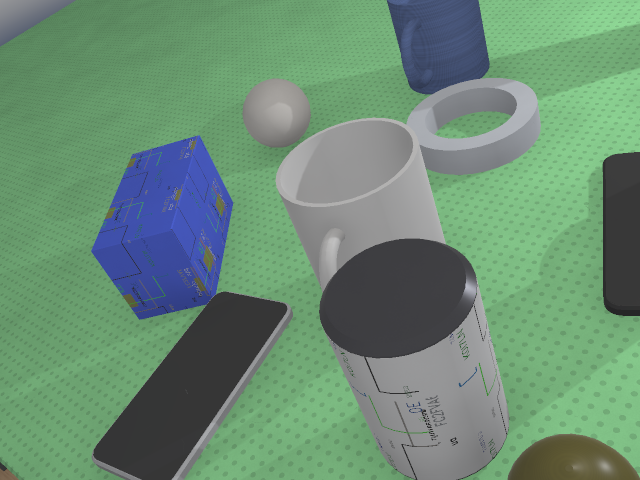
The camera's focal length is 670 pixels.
[request] What's the distance from my viewpoint to the mug located at <352, 174>? In cm, please. Round it.
[reply] 46 cm
[request] Work out whether the box located at <166, 229> or the ball located at <276, 113> is the more distant one.
[reply] the ball
[request] In terms of distance to the camera, which is greater: pixel <103, 469> or pixel <361, 267>?
[reply] pixel <103, 469>
[request] Of pixel <165, 296> and pixel <451, 361>, which sits deeper in the scene?
[reply] pixel <165, 296>
[request] Tell me how far into the scene pixel <424, 445> sits, measured from the camera. In cm, please. Round it.
[reply] 32 cm
